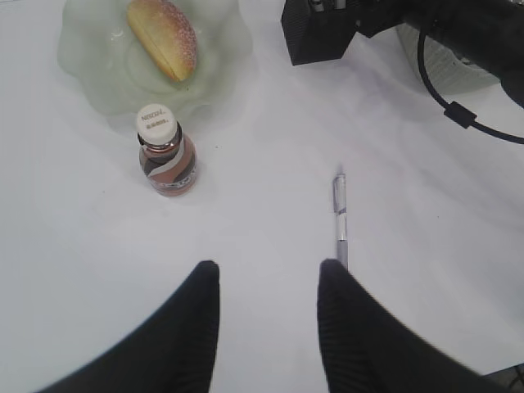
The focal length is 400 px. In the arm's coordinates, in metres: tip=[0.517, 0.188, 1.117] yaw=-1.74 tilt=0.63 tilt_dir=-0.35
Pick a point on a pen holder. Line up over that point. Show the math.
Pen holder: pixel (317, 36)
Going straight down, the gripper lands at: (224, 287)
Error right in the picture: about 0.099 m
Error up in the picture: about 0.294 m
Picture right, in the arm's axes = (cos(yaw), sin(yaw)) = (cos(-1.74), sin(-1.74)) = (-0.168, -0.986)
Picture up, in the arm's axes = (-sin(yaw), cos(yaw)) = (0.986, -0.168)
Move = error right * picture right + error up * picture up = 0.099 * (-0.168, -0.986) + 0.294 * (0.986, -0.168) = (0.273, -0.147) m
Goal = tip + move = (0.517, 0.188) + (0.273, -0.147) = (0.790, 0.041) m
Distance to move = sqrt(0.273^2 + (-0.147)^2) = 0.310 m
Lined up before moving (within 0.02 m)? 0.310 >= 0.02, so no
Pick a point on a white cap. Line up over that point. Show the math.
White cap: pixel (157, 126)
Going straight down, the gripper lands at: (224, 287)
Error right in the picture: about -0.065 m
Error up in the picture: about 0.128 m
Picture right, in the arm's axes = (cos(yaw), sin(yaw)) = (cos(-1.74), sin(-1.74)) = (-0.168, -0.986)
Picture up, in the arm's axes = (-sin(yaw), cos(yaw)) = (0.986, -0.168)
Move = error right * picture right + error up * picture up = -0.065 * (-0.168, -0.986) + 0.128 * (0.986, -0.168) = (0.137, 0.043) m
Goal = tip + move = (0.517, 0.188) + (0.137, 0.043) = (0.654, 0.231) m
Distance to move = sqrt(0.137^2 + 0.043^2) = 0.144 m
Lined up before moving (within 0.02 m)? 0.144 >= 0.02, so no
